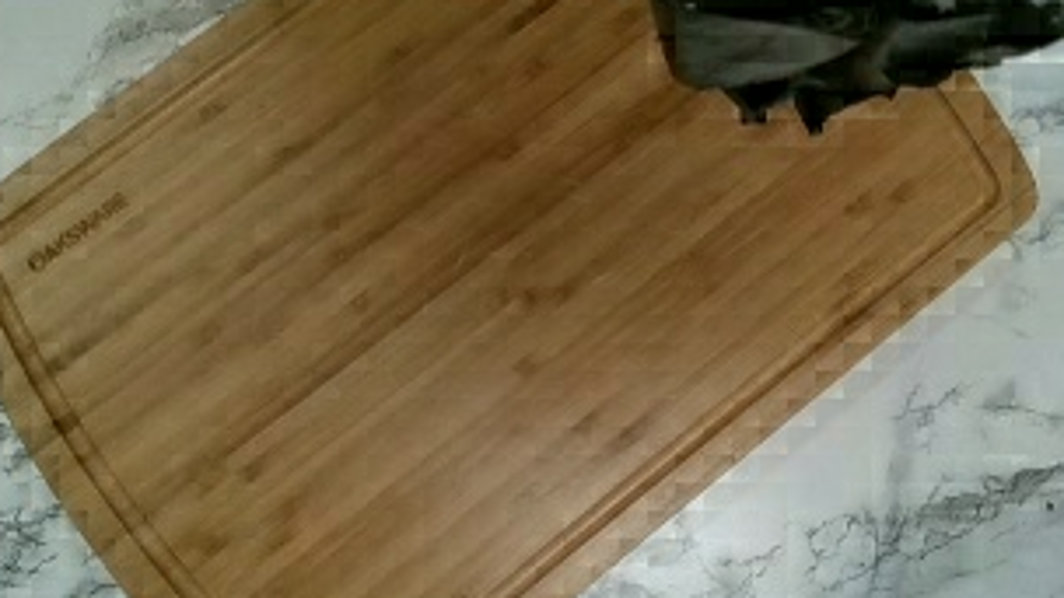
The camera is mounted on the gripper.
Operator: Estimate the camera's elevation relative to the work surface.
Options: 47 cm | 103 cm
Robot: 47 cm
